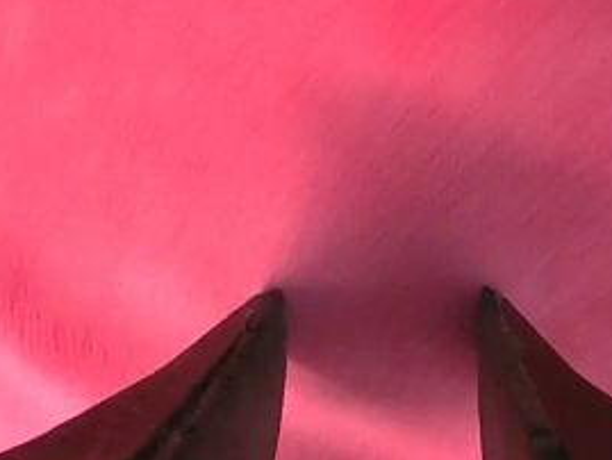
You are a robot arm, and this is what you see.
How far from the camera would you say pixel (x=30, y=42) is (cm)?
13.2 centimetres
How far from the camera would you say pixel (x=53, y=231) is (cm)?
15.1 centimetres
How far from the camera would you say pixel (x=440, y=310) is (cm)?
15.0 centimetres
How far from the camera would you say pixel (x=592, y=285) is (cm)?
14.3 centimetres
